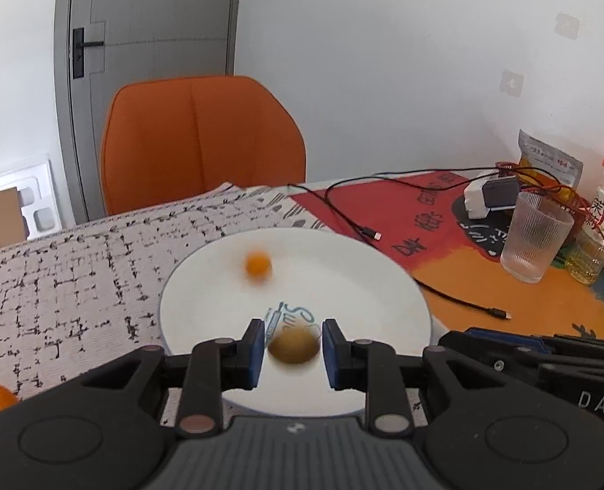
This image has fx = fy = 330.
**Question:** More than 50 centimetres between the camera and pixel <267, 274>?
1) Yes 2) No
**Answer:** 2

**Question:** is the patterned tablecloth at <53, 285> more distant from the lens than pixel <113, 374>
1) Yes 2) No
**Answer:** 1

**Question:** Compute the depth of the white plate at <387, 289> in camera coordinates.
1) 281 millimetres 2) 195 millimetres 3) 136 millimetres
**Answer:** 1

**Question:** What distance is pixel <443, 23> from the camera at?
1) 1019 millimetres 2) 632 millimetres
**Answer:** 2

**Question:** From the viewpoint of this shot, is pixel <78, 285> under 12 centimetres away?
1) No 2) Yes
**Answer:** 1

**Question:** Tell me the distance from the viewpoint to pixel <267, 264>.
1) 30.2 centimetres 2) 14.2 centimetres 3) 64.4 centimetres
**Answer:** 1

